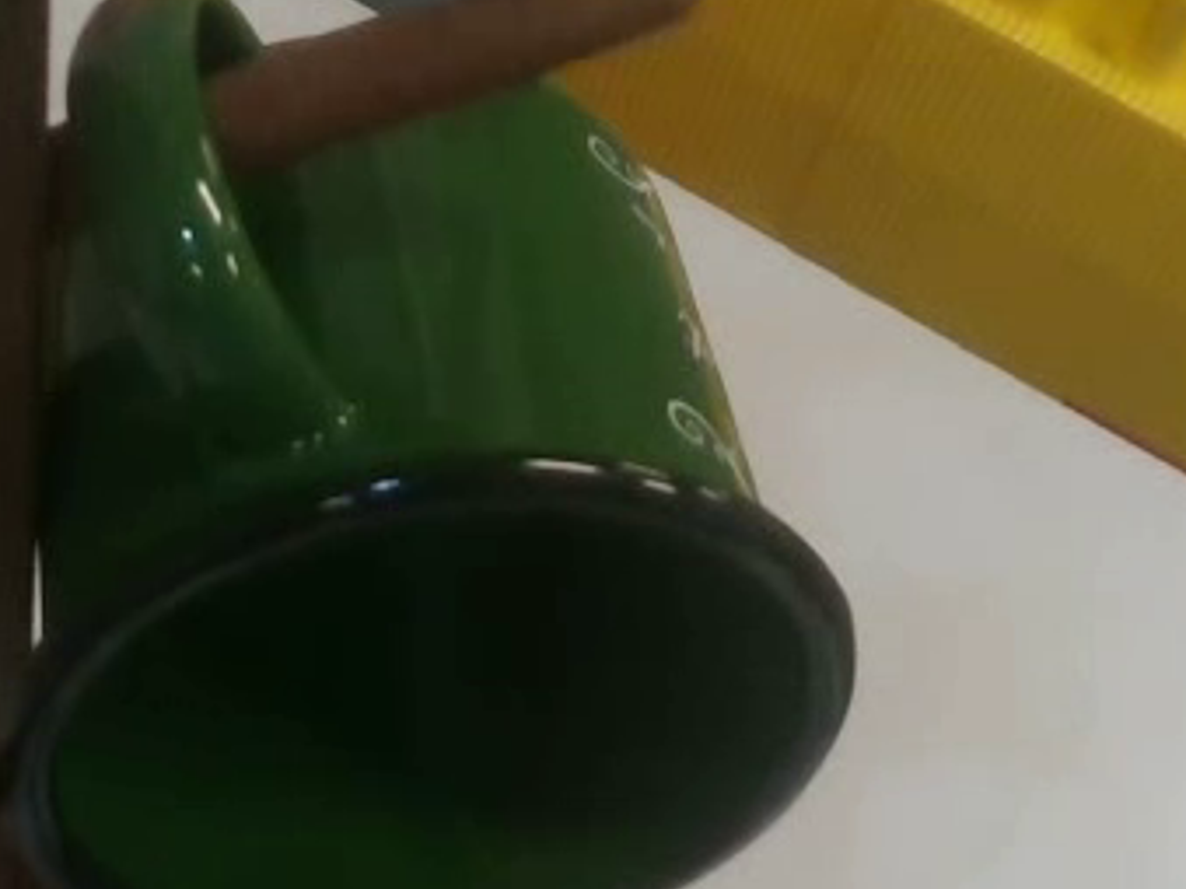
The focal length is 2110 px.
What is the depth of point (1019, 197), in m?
0.87
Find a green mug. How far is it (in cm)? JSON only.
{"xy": [439, 649], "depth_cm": 26.8}
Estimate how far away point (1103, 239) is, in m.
0.87
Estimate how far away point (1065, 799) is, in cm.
51.0
